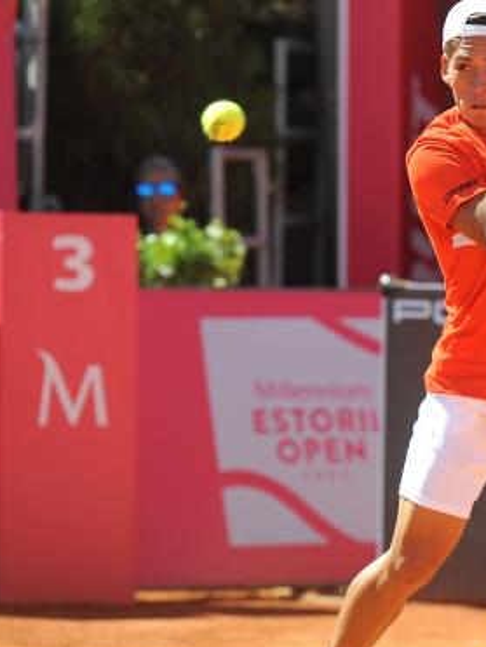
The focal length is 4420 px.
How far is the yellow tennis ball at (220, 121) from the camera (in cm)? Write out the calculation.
Endpoints: (199, 121), (246, 121)
True size: about 16.1 cm
Size in pixels = 246 - 199 = 47 px
Distance = focal length * true size / size in pixels = 4420 * 16.1 / 47 = 1514.1 cm
